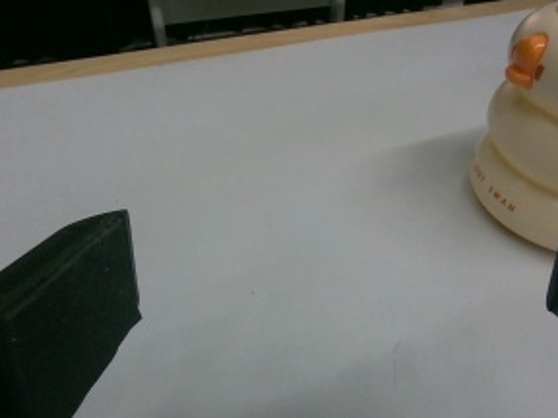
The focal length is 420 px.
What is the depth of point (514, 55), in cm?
18.4
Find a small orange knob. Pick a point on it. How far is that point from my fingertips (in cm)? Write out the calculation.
Where the fingertips would meet: at (338, 239), depth: about 11.4 cm
Small orange knob: at (524, 59), depth: about 17.7 cm
Ahead = object depth - fingertip depth = 17.7 - 11.4 = 6.3 cm
Right of the fingertips: about 8.4 cm
Down from the fingertips: about -7.2 cm
Distance = sqrt(ahead^2 + right^2 + down^2) = sqrt(6.3^2 + 8.4^2 + (-7.2)^2) = 12.7 cm
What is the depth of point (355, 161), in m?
0.268
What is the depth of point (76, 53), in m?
1.598
